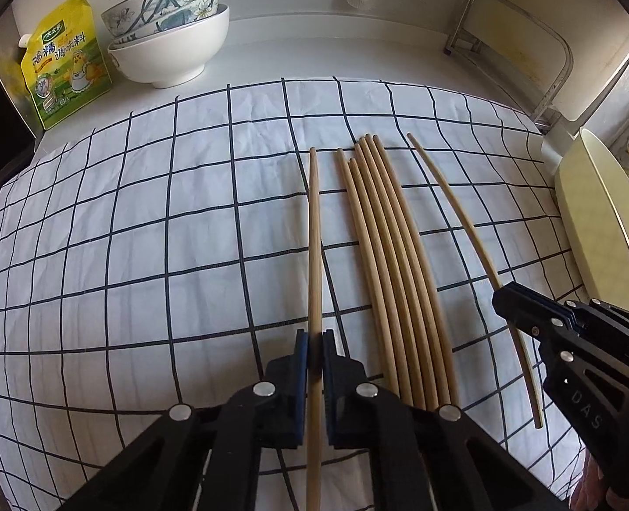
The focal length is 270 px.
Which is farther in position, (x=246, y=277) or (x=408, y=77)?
(x=408, y=77)

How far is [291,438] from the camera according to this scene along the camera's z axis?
0.208ft

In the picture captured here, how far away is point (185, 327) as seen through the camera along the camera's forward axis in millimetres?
130

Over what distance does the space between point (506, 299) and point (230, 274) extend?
0.157 m

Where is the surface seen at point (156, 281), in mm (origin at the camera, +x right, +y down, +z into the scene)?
(-93, 14, 139)

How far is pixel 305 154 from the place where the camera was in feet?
0.610

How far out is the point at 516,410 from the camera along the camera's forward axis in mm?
122

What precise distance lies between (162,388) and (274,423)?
8.8 centimetres

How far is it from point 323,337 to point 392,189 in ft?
0.373

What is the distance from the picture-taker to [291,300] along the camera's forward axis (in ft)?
0.464

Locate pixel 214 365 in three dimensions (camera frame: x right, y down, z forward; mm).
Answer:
(-52, 56, 124)

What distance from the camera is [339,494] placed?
0.326 feet

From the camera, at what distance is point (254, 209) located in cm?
16.3

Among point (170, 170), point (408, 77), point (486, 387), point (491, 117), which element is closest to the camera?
point (486, 387)

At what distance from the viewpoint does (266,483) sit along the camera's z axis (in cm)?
10.0

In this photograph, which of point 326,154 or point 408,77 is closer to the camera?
point 326,154

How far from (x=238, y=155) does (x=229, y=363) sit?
13.9cm

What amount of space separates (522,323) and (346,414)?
11.1 centimetres

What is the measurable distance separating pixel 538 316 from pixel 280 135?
0.208 metres

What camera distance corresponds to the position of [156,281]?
0.454 feet

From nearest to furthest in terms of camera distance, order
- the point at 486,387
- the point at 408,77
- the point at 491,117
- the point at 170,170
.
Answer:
1. the point at 486,387
2. the point at 170,170
3. the point at 491,117
4. the point at 408,77

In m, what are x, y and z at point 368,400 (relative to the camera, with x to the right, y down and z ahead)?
(0.016, 0.044, 0.072)

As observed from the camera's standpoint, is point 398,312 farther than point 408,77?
No
